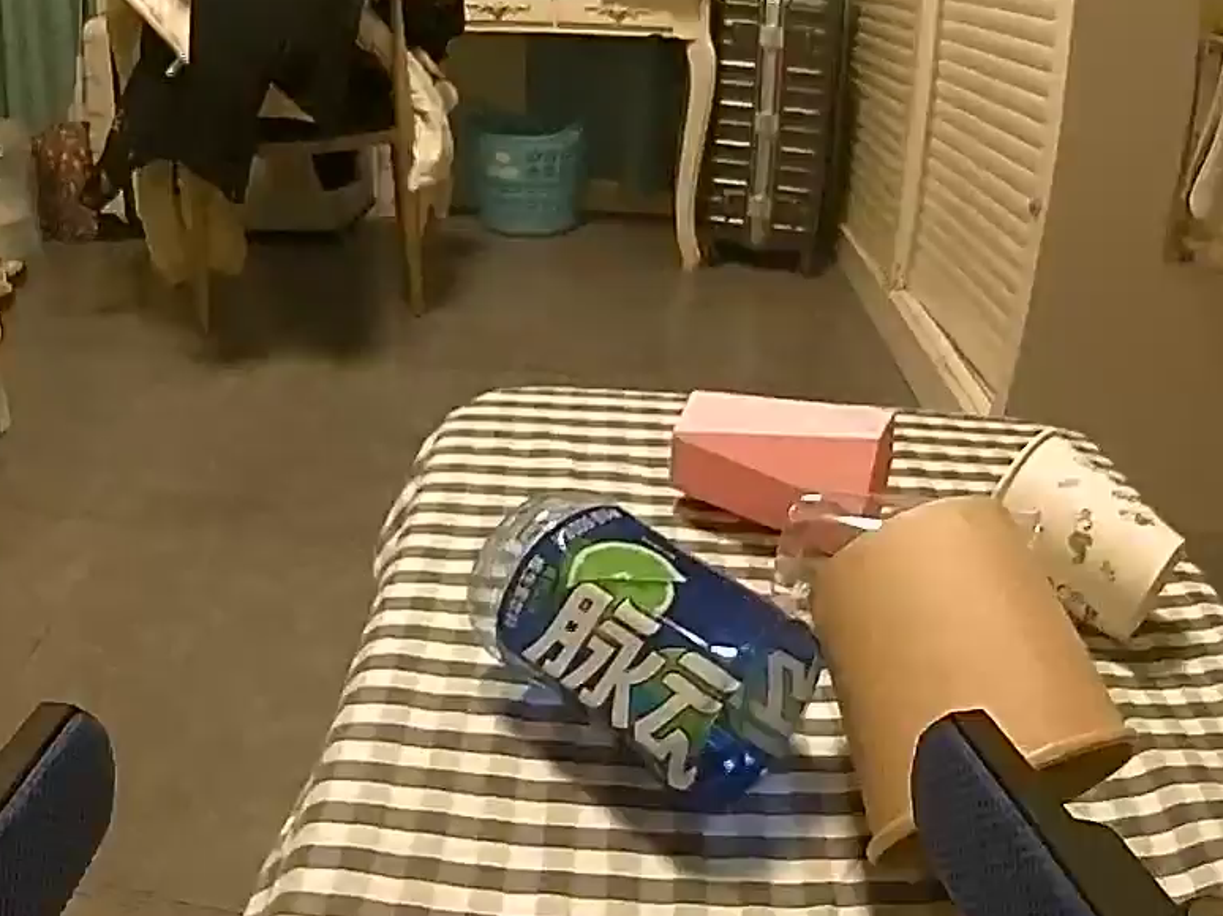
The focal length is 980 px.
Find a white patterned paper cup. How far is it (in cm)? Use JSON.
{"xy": [1094, 536], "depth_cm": 35.1}
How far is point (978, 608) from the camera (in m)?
0.244
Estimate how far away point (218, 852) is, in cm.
86.4
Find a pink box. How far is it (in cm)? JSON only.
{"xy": [786, 446], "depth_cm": 41.8}
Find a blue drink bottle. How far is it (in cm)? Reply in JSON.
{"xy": [648, 646], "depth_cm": 28.6}
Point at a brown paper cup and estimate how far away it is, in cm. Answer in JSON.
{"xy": [966, 659], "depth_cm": 23.6}
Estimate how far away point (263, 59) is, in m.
1.489
